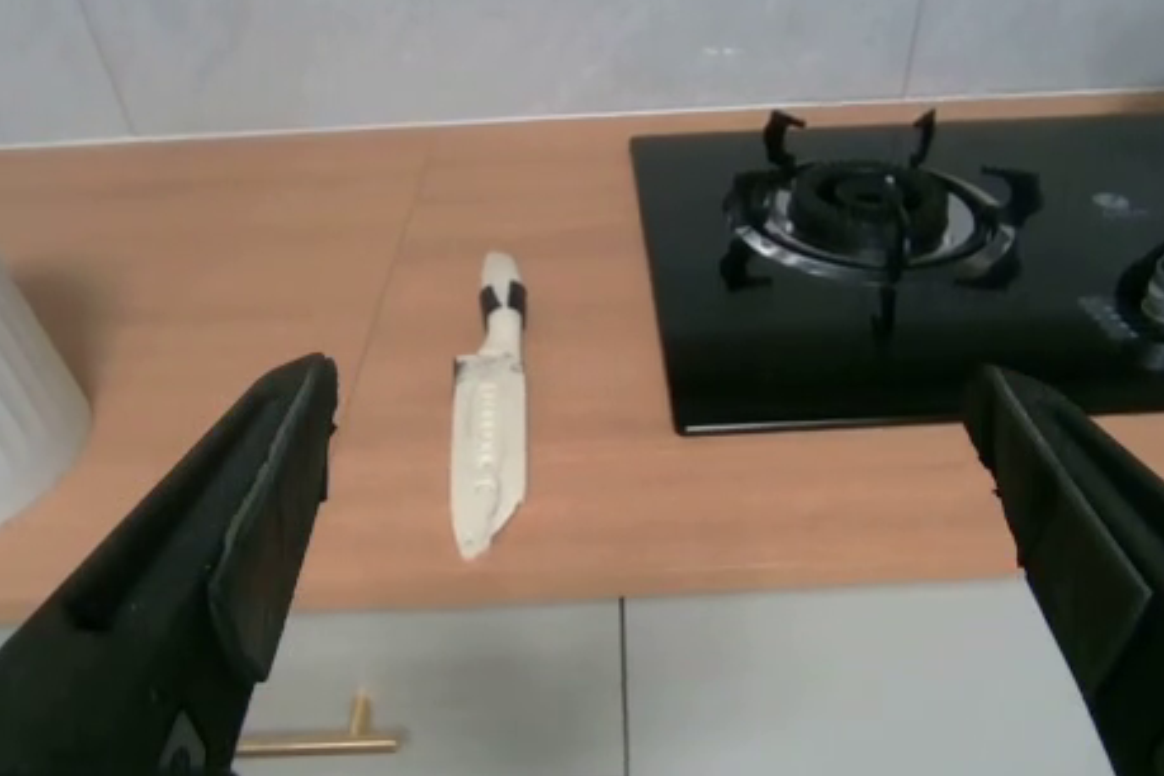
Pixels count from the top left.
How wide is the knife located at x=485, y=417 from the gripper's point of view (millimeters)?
My estimate is 43 mm.

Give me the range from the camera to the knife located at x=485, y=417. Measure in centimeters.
Roughly 46.4 cm.

